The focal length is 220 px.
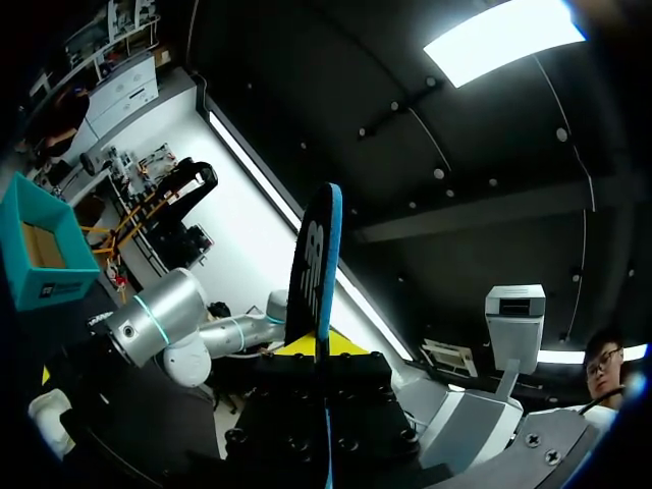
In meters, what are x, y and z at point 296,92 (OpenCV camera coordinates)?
(-0.384, -2.219, 2.424)

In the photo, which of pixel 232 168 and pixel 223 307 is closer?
pixel 223 307

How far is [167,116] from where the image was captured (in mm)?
2253

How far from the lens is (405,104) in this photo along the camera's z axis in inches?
64.60

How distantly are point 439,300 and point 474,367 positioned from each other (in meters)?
1.36

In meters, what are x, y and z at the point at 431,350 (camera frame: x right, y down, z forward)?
(1.813, 1.711, 3.033)

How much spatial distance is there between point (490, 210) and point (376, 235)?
1.69 metres

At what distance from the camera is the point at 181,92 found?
2.01 metres

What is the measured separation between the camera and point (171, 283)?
11.18 inches

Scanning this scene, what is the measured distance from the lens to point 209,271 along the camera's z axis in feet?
8.78

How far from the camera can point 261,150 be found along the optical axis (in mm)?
2863

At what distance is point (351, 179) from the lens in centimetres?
298.5

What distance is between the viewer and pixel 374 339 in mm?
3912

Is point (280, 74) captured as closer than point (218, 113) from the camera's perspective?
Yes

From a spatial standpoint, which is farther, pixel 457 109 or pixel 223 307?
pixel 223 307

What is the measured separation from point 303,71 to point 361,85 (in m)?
0.91

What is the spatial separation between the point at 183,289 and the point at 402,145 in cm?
239.1
